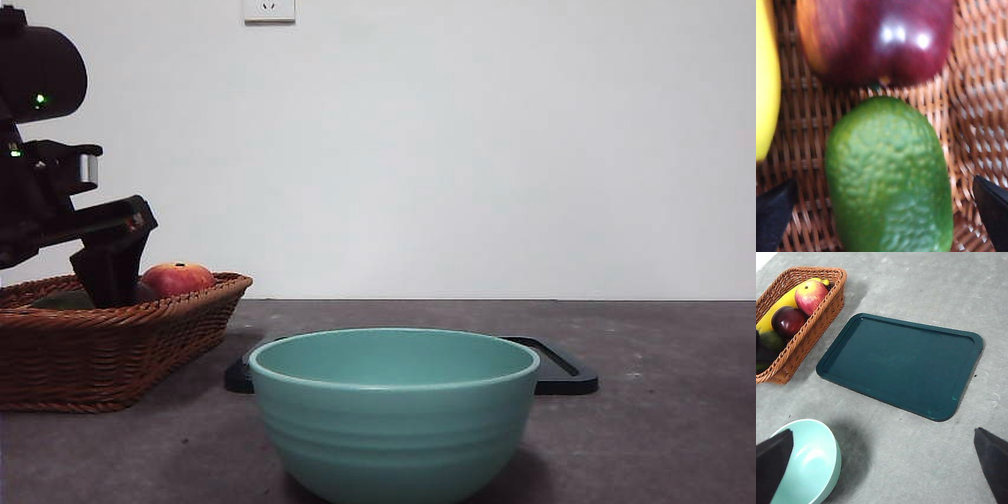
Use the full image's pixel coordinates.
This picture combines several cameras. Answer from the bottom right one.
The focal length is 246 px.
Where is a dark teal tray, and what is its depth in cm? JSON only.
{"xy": [901, 364], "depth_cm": 41.4}
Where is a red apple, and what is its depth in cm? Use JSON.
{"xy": [811, 295], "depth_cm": 48.1}
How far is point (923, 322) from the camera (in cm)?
45.6
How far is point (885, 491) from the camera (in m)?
0.32
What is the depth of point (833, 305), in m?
0.50
